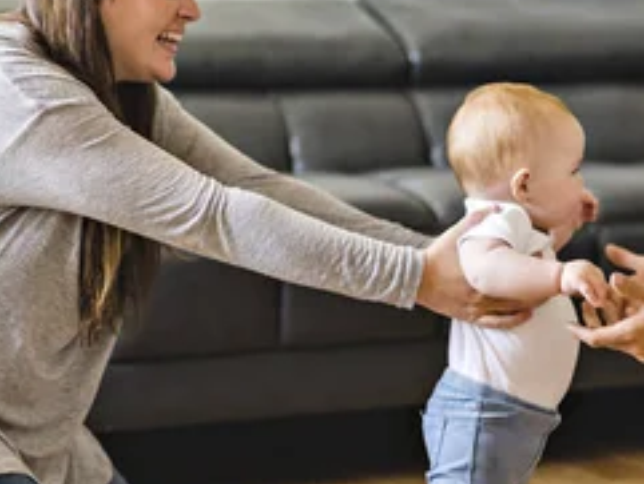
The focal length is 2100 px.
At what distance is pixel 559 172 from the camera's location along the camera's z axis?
2.80 meters

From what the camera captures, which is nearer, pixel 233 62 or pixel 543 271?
pixel 543 271

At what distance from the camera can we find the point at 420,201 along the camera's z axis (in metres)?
3.97

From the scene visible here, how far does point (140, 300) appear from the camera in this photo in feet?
9.80

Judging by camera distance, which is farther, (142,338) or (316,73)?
(316,73)

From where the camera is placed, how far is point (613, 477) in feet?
12.9

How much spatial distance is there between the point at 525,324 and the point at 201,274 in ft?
3.51

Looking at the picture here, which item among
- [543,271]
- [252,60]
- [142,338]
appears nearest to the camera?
[543,271]

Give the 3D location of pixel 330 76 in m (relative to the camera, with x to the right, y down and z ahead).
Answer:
(0.02, -0.35, 4.48)

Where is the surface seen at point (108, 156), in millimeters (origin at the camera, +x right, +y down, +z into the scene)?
(-279, -112, 2775)

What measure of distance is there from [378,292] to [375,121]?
164 centimetres

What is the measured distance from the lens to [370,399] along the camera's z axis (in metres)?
3.92

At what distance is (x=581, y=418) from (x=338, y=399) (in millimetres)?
748

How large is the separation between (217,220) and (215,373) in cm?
105

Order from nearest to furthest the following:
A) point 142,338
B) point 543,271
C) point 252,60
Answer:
1. point 543,271
2. point 142,338
3. point 252,60

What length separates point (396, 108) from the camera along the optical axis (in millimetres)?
4484

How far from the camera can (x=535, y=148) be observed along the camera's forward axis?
2781mm

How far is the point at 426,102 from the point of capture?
4.52 meters

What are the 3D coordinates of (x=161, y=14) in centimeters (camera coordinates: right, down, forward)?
(-22, -31, 287)

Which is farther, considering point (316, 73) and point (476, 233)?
point (316, 73)

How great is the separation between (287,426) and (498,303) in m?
1.56

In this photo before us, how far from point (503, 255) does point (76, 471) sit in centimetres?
79

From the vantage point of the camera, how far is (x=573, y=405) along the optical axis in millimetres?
4465
